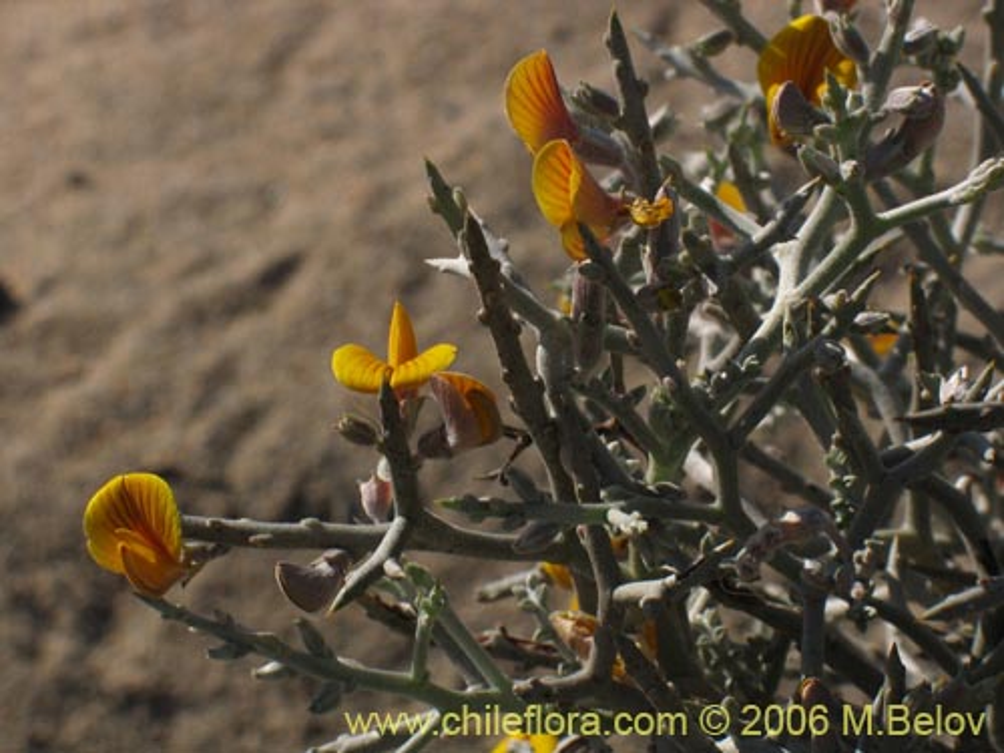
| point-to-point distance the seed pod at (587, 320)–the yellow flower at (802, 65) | 4.9 cm |
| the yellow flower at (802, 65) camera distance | 24.3 cm |
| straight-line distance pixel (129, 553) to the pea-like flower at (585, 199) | 5.8 cm |
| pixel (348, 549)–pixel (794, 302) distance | 5.3 cm |
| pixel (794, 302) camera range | 22.4 cm |
